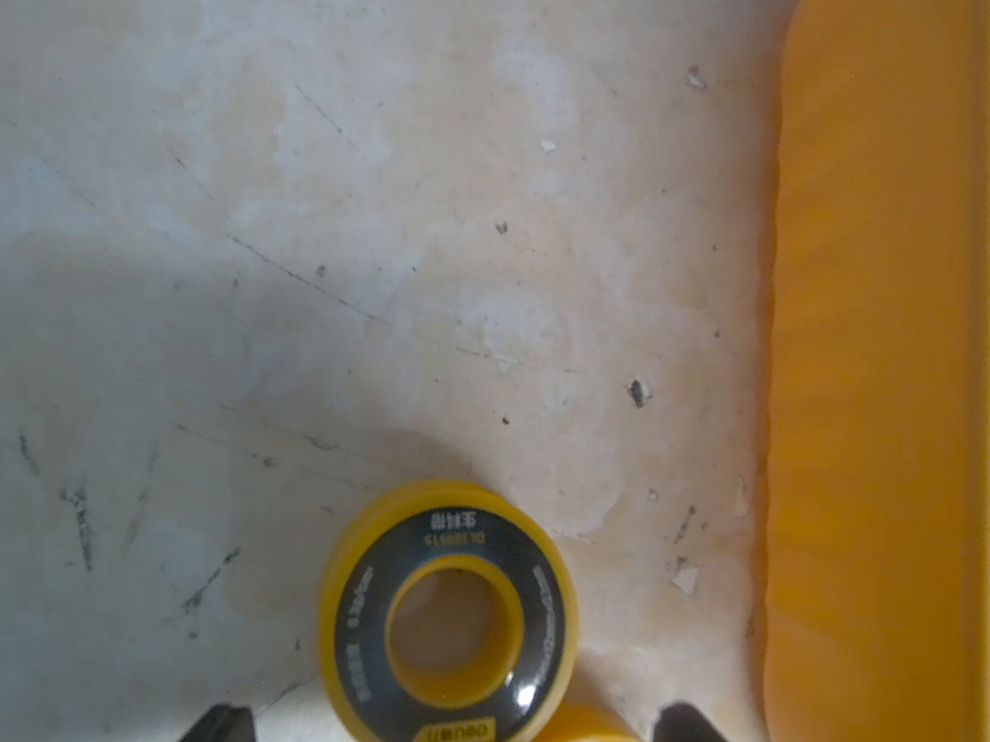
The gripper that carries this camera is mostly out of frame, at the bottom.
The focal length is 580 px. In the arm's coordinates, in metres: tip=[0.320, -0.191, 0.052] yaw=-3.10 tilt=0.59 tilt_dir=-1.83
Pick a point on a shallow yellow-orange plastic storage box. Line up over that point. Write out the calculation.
Shallow yellow-orange plastic storage box: pixel (853, 336)
Spot straight below the gripper: (441, 669)
Error right in the picture ≈ 0.078 m
Error up in the picture ≈ 0.064 m
Picture right, in the arm's axes = (cos(yaw), sin(yaw)) = (cos(-3.10), sin(-3.10)) = (-0.999, -0.042)
Picture up, in the arm's axes = (-sin(yaw), cos(yaw)) = (0.042, -0.999)
Move = error right · picture right + error up · picture up = 0.078 · (-0.999, -0.042) + 0.064 · (0.042, -0.999) = (-0.075, -0.067) m
Goal = tip + move = (0.320, -0.191) + (-0.075, -0.067) = (0.245, -0.258) m
Distance to move = √((-0.075)² + (-0.067)²) = 0.101 m
Lined up before moving (within 0.02 m)? 0.101 ≥ 0.02, so no
